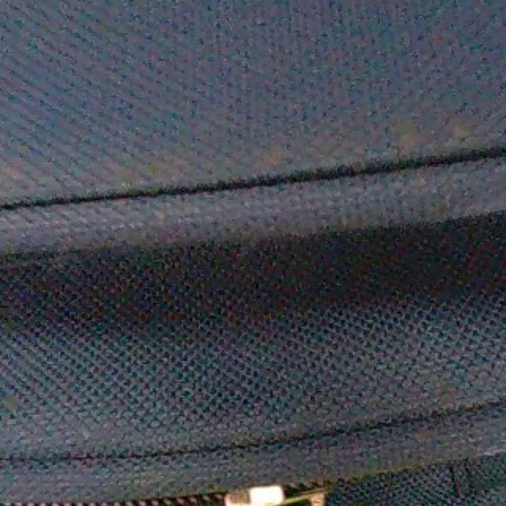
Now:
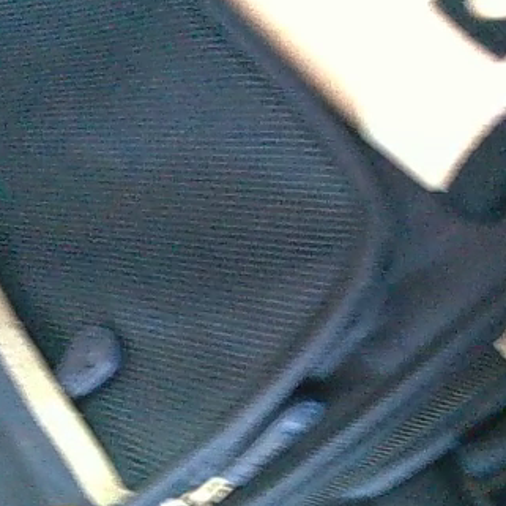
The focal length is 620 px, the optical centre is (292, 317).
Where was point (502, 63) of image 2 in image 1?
out of view
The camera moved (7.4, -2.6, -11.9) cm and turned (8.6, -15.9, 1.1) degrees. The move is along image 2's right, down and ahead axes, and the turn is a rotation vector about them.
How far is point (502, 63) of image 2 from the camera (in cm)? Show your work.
Same point in image 1: out of view, so can't triangulate
Estimated depth ≈ 14.1 cm
